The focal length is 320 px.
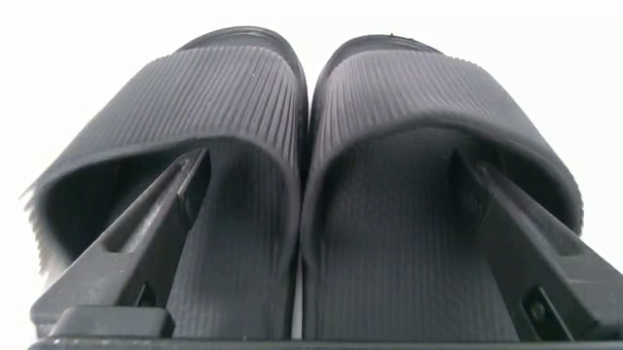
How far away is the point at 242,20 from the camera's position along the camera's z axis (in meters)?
0.18

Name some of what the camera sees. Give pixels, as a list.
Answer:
- black slippers (234, 107)

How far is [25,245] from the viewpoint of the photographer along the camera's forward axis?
17.8 centimetres
